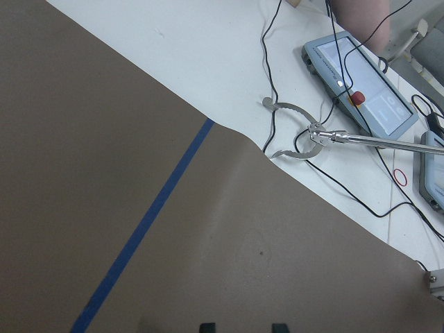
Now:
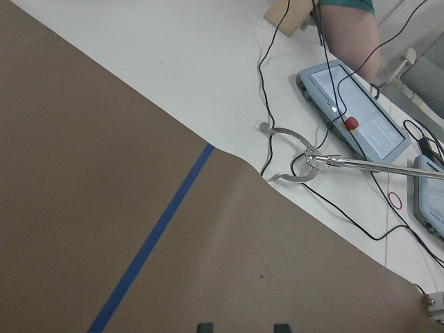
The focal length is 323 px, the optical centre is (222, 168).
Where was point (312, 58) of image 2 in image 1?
[318, 30]
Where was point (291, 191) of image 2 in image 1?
[293, 168]
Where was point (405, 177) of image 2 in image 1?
[411, 153]
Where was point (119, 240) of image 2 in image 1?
[116, 217]
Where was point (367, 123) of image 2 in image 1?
[374, 97]
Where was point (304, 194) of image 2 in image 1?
[307, 171]
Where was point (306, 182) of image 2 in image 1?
[310, 159]
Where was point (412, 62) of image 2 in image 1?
[423, 35]
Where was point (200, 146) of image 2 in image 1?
[199, 121]
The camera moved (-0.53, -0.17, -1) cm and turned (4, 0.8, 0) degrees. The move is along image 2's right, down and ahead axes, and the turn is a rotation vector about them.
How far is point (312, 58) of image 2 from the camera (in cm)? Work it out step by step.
Same point in image 1: (318, 30)
Lens distortion: small
With the camera's turn undone = (318, 30) rotated by (-4, -0.8, 0) degrees = (311, 56)
Shift in y = 56 − 58 = -2 px, too small to triangulate
Estimated depth ≈ 88.5 cm
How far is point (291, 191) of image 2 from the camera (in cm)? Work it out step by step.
Same point in image 1: (293, 168)
Lens distortion: small
With the camera's turn undone = (293, 168) rotated by (-4, -0.8, 0) degrees = (288, 191)
Shift in x = 288 − 291 = -3 px, too small to triangulate
Estimated depth ≈ 58.7 cm
